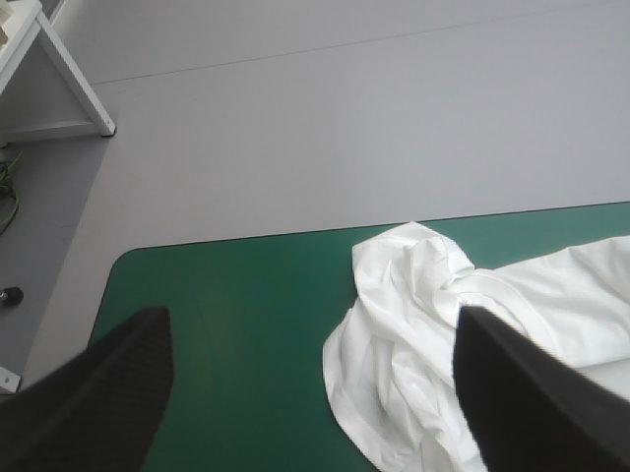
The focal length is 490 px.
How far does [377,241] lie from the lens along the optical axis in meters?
0.582

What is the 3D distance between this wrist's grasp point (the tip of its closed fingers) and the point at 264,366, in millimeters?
447

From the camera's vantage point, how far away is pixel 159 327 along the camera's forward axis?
0.110m

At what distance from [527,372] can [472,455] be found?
1.347 ft

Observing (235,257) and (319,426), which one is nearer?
(319,426)

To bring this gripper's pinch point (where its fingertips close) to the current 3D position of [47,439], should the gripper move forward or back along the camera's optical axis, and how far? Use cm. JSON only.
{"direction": "back", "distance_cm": 5.3}

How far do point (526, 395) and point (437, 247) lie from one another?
0.472 metres

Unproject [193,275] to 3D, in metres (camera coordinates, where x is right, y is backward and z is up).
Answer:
(-0.154, -0.637, -0.084)

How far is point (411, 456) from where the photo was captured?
461 millimetres

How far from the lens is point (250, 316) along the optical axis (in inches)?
22.98

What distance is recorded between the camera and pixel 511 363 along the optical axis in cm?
9.0

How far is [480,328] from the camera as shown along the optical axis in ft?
0.338

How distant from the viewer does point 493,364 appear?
97mm

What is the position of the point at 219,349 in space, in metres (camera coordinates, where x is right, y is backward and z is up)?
(-0.106, -0.563, -0.159)

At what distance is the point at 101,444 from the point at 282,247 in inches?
21.85

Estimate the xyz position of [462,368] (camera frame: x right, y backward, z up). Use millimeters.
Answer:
(35, -115, -37)

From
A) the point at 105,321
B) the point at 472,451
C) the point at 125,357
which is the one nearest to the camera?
the point at 125,357

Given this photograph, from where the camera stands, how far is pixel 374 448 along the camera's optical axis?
0.469 metres

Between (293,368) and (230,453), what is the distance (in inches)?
4.06

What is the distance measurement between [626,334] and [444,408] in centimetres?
20.1

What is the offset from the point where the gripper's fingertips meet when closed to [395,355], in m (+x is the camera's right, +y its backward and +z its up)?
(0.082, -0.364, -0.111)

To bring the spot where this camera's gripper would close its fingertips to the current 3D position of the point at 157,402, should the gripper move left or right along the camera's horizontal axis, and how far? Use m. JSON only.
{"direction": "left", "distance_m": 0.036}

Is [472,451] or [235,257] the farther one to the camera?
[235,257]

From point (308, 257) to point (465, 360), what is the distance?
513 mm

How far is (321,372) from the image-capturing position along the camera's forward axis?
20.68 inches

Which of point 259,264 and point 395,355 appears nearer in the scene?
point 395,355

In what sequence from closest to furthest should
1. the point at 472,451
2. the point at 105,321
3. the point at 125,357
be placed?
the point at 125,357 < the point at 472,451 < the point at 105,321
